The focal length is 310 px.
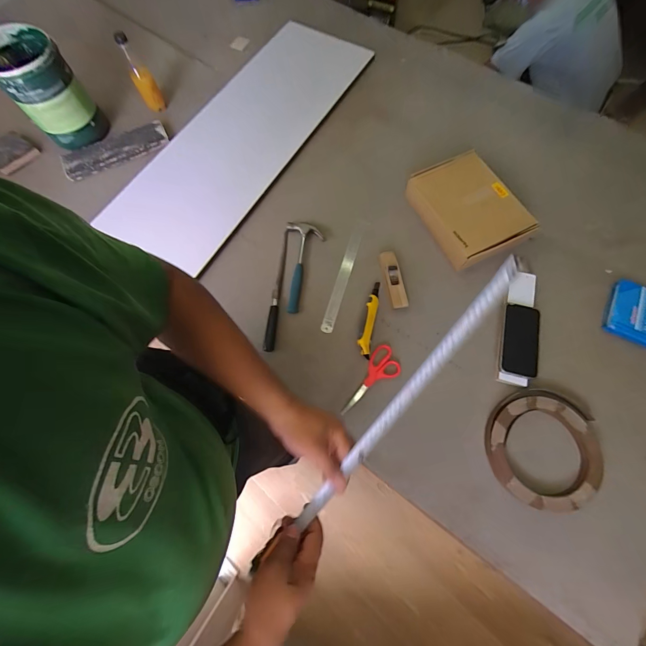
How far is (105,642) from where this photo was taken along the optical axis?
0.715 ft

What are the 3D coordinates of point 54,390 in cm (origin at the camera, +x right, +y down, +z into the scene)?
(-15.3, 3.8, 18.1)

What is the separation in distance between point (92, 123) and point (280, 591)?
1.22 meters

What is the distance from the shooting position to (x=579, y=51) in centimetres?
110.7

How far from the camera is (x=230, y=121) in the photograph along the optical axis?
107.0 centimetres

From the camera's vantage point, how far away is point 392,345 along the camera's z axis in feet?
2.35

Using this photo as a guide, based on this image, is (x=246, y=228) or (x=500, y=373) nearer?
(x=500, y=373)

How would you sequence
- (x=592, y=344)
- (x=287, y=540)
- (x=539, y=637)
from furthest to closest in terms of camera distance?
(x=539, y=637)
(x=592, y=344)
(x=287, y=540)

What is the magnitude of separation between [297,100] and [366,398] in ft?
3.71

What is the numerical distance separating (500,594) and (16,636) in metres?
1.36

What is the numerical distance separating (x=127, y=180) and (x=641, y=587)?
4.911 feet

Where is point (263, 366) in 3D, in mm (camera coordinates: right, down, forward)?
(-81, 58, 434)

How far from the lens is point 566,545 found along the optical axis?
590mm

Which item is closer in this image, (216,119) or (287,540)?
(287,540)

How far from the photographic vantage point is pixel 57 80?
79.2cm

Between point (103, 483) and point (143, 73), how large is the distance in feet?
4.01

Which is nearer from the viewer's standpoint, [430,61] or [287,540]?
[287,540]

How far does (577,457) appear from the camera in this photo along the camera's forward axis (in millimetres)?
627

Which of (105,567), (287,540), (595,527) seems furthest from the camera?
(595,527)

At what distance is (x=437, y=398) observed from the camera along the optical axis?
738 millimetres

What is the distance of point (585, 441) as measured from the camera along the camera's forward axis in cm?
63.5

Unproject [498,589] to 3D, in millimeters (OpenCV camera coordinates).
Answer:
(575, 870, 1045)

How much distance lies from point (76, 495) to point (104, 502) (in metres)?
0.02
